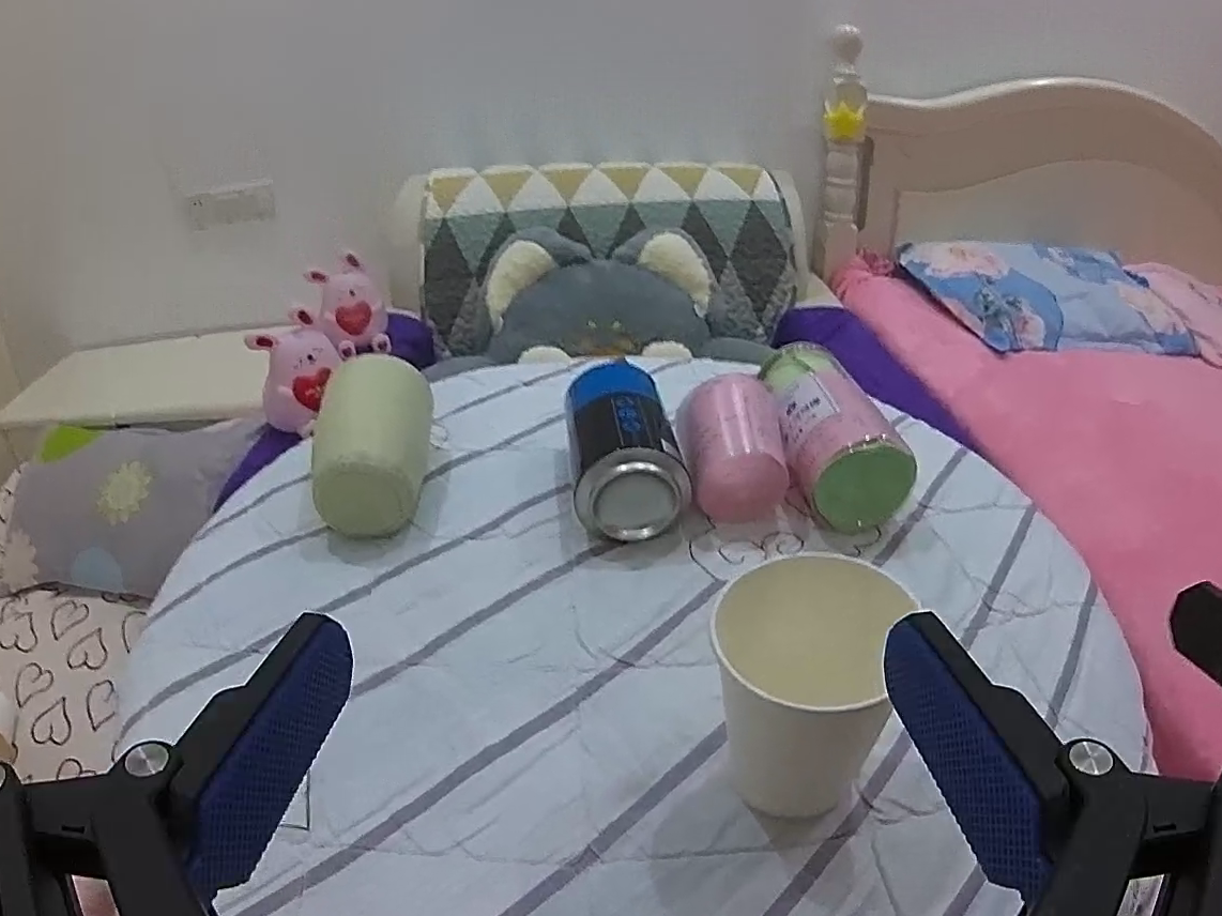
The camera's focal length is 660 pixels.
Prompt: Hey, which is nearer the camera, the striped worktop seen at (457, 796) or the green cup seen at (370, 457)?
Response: The striped worktop.

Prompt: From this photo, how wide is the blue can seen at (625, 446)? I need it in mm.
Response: 59mm.

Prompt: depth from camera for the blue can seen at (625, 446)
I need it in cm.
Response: 34.8cm.

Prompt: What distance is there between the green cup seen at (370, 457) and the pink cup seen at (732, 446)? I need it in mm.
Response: 200mm.

